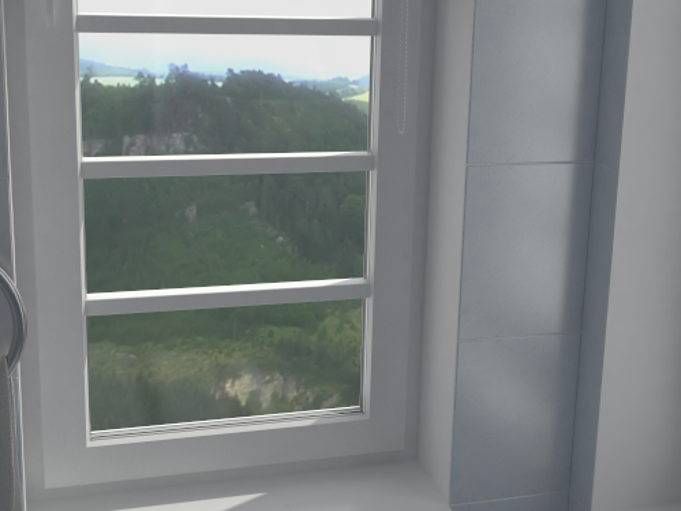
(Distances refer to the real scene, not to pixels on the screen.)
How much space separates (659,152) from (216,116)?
31.5 inches

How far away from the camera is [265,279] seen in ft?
7.63

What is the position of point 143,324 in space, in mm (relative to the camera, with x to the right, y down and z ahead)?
(-359, 126, 2295)

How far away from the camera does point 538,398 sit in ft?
7.57

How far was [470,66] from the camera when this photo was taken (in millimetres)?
2087

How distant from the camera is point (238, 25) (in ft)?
7.12

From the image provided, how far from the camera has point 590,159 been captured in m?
2.19

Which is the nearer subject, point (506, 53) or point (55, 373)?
point (506, 53)

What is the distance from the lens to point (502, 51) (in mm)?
2092

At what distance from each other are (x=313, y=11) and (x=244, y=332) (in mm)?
620

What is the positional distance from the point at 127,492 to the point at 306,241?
59cm

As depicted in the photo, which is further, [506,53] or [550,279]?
[550,279]

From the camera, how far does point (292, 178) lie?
7.48ft

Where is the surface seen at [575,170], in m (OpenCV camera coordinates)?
(0.43, -0.16, 2.19)

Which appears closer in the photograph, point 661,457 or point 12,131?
point 12,131

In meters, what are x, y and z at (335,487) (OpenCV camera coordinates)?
(-0.01, 0.45, 2.40)

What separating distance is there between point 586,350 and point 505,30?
63 cm

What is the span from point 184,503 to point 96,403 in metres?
0.25

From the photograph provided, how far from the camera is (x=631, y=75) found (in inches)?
81.0

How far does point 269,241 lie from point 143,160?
28 centimetres

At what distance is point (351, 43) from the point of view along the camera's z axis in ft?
7.33
